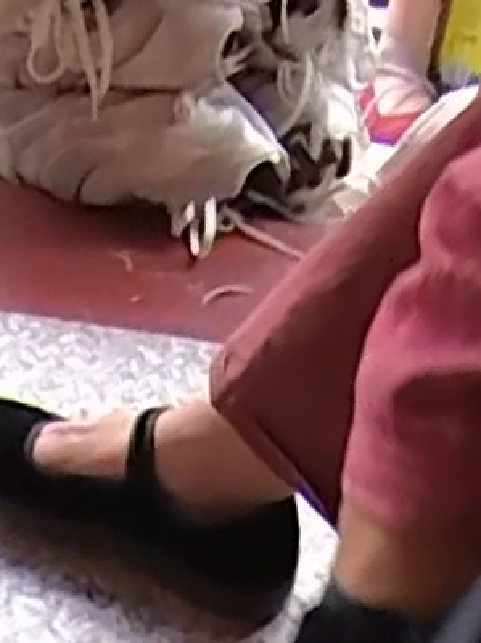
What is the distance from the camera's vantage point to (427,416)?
14.74 inches

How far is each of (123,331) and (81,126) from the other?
22.3 cm

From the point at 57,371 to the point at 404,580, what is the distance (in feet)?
1.775

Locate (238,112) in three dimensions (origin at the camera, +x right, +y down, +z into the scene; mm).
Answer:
(-2, -188, 1094)

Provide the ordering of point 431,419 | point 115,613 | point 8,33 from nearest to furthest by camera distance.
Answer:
point 431,419
point 115,613
point 8,33

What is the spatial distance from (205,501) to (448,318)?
0.984 ft

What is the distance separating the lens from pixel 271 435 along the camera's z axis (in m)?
0.591

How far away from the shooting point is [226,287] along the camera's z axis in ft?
3.353

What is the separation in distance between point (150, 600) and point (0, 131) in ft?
1.925

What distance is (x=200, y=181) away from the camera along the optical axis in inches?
42.33

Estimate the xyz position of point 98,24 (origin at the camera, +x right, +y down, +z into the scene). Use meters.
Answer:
(-0.121, -0.250, 1.022)

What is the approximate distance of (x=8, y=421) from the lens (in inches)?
29.03

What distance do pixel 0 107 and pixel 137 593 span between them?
0.596m

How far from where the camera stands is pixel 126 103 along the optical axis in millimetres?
1051

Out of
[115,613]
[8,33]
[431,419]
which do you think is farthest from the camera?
[8,33]

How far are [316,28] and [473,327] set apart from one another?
83.8 centimetres

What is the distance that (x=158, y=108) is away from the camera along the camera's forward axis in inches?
41.95

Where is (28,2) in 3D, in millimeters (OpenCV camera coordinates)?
(-177, -264, 998)

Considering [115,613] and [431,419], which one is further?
[115,613]

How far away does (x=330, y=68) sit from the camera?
121.3cm

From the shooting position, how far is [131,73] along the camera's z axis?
1042mm

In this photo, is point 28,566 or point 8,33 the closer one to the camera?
point 28,566
